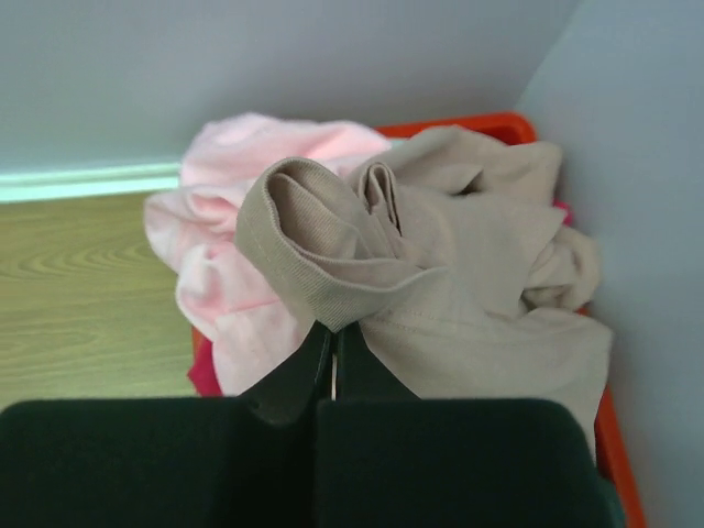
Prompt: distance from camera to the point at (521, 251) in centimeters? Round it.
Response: Depth: 29 centimeters.

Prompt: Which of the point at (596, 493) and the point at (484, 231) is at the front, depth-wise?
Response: The point at (596, 493) is nearer.

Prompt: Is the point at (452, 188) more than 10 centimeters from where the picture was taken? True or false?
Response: True

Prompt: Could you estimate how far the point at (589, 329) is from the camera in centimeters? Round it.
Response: Maybe 28 centimeters.

